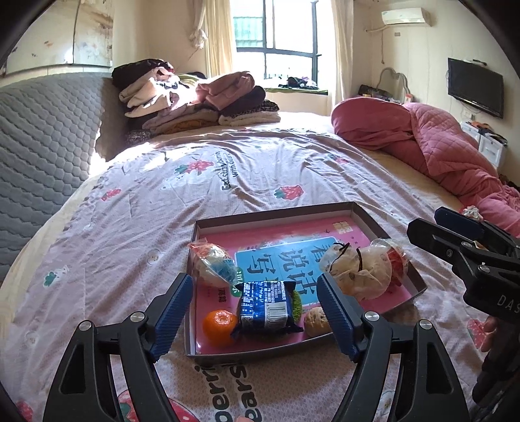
Given the candy bag located at 214,266 and the tray located at 253,238, return the one farther from the camera. Tell me briefly.
The tray is the more distant one.

In the real world, how wide is the candy bag located at 214,266 in inches? Tell me briefly.
About 1.9 in, judging by the image.

For the log: distance between the tray located at 253,238 and the tangerine located at 219,323 in inches? Tell me briefly.
Looks like 6.8 in.

